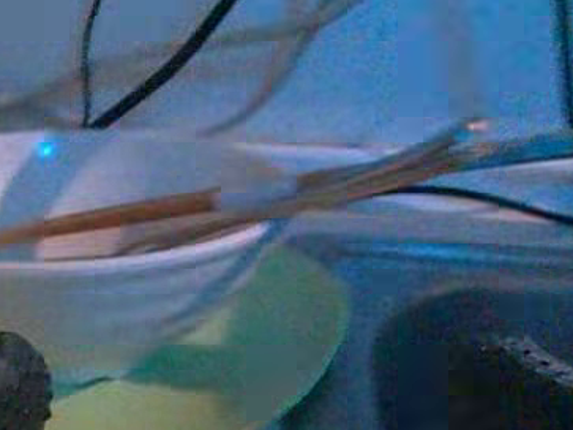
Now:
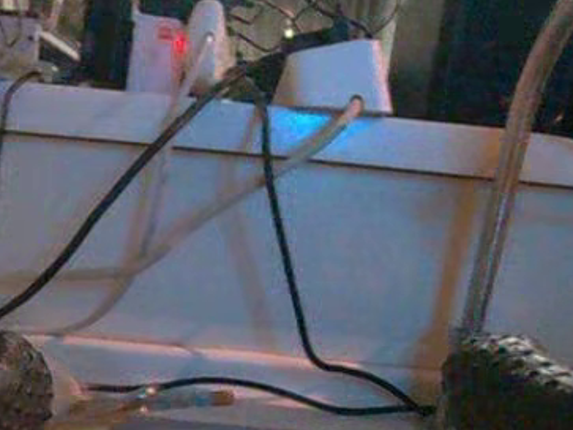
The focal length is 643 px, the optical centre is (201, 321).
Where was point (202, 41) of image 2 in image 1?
out of view
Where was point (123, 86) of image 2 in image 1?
out of view
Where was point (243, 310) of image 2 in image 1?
[456, 87]
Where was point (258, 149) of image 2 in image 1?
out of view
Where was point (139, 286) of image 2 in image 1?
[313, 61]
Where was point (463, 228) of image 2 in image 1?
out of view
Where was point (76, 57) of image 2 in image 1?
out of view
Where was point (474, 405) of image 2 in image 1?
on the gripper
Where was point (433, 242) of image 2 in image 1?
out of view
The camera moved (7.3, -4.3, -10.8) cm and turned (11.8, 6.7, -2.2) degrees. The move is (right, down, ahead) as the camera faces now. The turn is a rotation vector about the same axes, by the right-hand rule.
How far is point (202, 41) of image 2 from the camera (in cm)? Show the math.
Match in image 1: out of view, so can't triangulate
Depth by eye ≈ 46.1 cm
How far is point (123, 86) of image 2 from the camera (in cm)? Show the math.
Match in image 1: out of view, so can't triangulate
Depth by eye ≈ 51.1 cm
